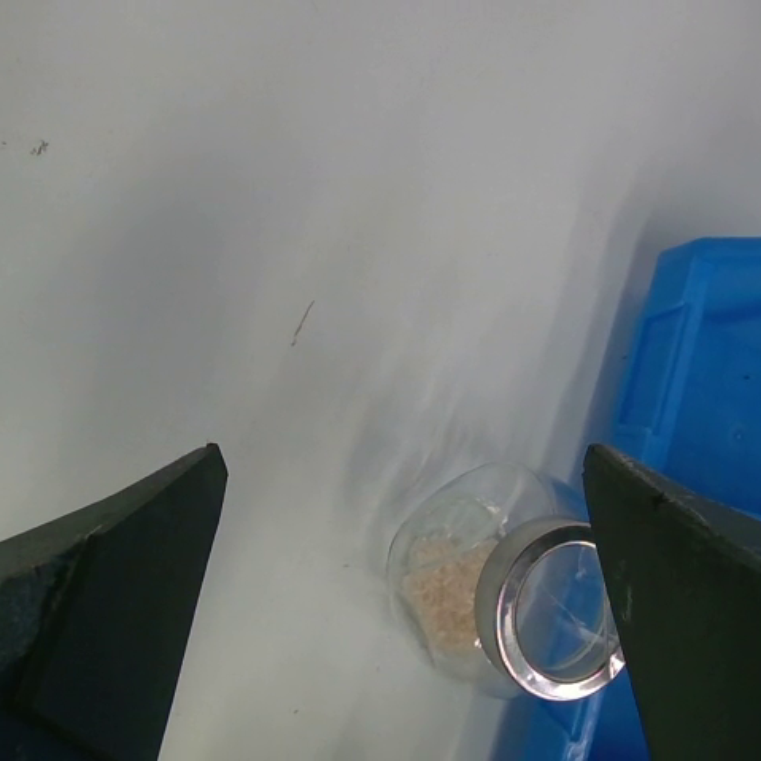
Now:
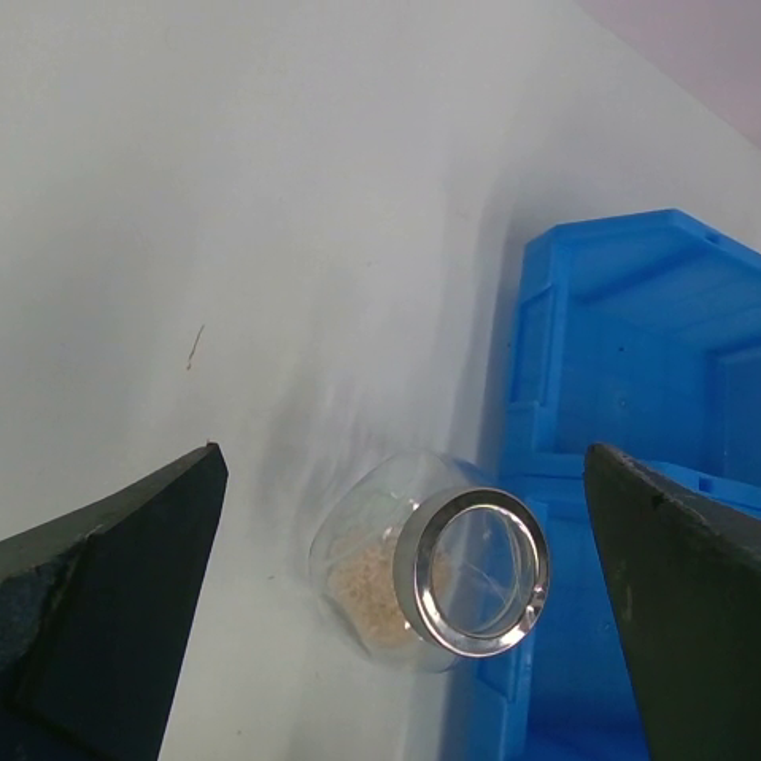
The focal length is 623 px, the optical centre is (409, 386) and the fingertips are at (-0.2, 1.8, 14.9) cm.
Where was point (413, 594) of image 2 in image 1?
[494, 624]
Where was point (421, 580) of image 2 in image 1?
[505, 611]
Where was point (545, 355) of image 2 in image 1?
[667, 379]
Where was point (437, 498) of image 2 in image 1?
[533, 524]
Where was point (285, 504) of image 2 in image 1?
[370, 494]
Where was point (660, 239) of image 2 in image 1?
out of view
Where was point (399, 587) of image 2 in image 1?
[480, 610]
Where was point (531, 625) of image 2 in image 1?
[611, 676]
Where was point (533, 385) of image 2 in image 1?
[647, 408]
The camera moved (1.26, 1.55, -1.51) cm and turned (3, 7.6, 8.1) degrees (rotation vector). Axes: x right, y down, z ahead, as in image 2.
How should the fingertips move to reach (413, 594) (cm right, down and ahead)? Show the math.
Match in image 1: (494, 624)
Lens distortion: small
Without the rotation = (494, 624) rotated by (-3, -7.6, -8.1) degrees = (447, 650)
Shift in y = 650 − 594 = 56 px
Pixels from centre = 650 − 386 = 264 px
Depth = (focal length × move down − pixels from centre × move ahead) ÷ shift = (623 × 1.55 − 264 × (-1.51)) ÷ 56 = (965.65 − (-398.64)) ÷ 56 = 1364.29 ÷ 56 = 24.4 cm
Right of the camera = (x − centre x) × depth ÷ focal length = (413 − 409) × 24.4 ÷ 623 = 0.2 cm
Down from the camera = (y − centre y) × depth ÷ focal length = (594 − 386) × 24.4 ÷ 623 = 8.1 cm
From the fingertips = (right, down, depth) − fingertips = (0.2, 8.1, 24.4) − (-0.2, 1.8, 14.9) = (0.4, 6.3, 9.5) cm
Between the fingers? no
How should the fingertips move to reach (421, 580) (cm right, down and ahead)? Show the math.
Match in image 1: (505, 611)
Lens distortion: small
Without the rotation = (505, 611) rotated by (-3, -7.6, -8.1) degrees = (456, 635)
Shift in y = 635 − 580 = 55 px
Pixels from centre = 635 − 386 = 249 px
Depth = (focal length × move down − pixels from centre × move ahead) ÷ shift = (623 × 1.55 − 249 × (-1.51)) ÷ 55 = (965.65 − (-375.99)) ÷ 55 = 1341.64 ÷ 55 = 24.4 cm
Right of the camera = (x − centre x) × depth ÷ focal length = (421 − 409) × 24.4 ÷ 623 = 0.5 cm
Down from the camera = (y − centre y) × depth ÷ focal length = (580 − 386) × 24.4 ÷ 623 = 7.6 cm
From the fingertips = (right, down, depth) − fingertips = (0.5, 7.6, 24.4) − (-0.2, 1.8, 14.9) = (0.7, 5.8, 9.5) cm
Between the fingers? no
